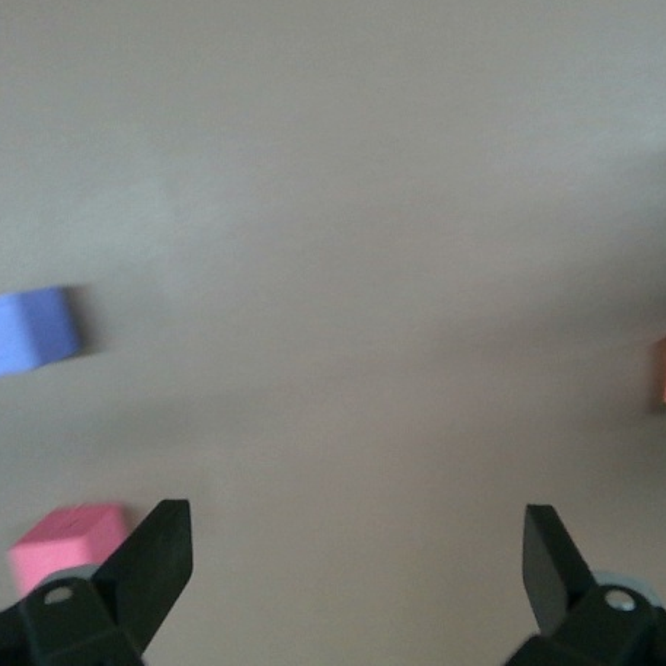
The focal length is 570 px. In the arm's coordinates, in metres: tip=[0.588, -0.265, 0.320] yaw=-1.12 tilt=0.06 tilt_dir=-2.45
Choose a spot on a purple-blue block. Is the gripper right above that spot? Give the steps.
Purple-blue block: at (18, 331)
Going straight down, the gripper lands at: (376, 339)
Offset right in the picture ~ -0.267 m
Offset up in the picture ~ 0.022 m
Picture right, in the arm's axes = (cos(yaw), sin(yaw)) = (cos(-1.12), sin(-1.12)) = (0.436, -0.900)
Picture up, in the arm's axes = (-sin(yaw), cos(yaw)) = (0.900, 0.436)
Move = offset right * picture right + offset up * picture up = -0.267 * (0.436, -0.900) + 0.022 * (0.900, 0.436) = (-0.097, 0.250) m
New position = tip + move = (0.588, -0.265) + (-0.097, 0.250) = (0.491, -0.015) m
Distance to move = sqrt((-0.097)**2 + 0.250**2) = 0.268 m
Lined up (within 0.02 m)? 0.268 >= 0.02, so no
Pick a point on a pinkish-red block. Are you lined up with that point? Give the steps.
Pinkish-red block: at (76, 535)
Going straight down, the gripper lands at: (376, 339)
Offset right in the picture ~ -0.249 m
Offset up in the picture ~ -0.152 m
Picture right, in the arm's axes = (cos(yaw), sin(yaw)) = (cos(-1.12), sin(-1.12)) = (0.436, -0.900)
Picture up, in the arm's axes = (-sin(yaw), cos(yaw)) = (0.900, 0.436)
Move = offset right * picture right + offset up * picture up = -0.249 * (0.436, -0.900) + (-0.152) * (0.900, 0.436) = (-0.245, 0.158) m
New position = tip + move = (0.588, -0.265) + (-0.245, 0.158) = (0.343, -0.107) m
Distance to move = sqrt((-0.245)**2 + 0.158**2) = 0.292 m
Lined up (within 0.02 m)? 0.292 >= 0.02, so no
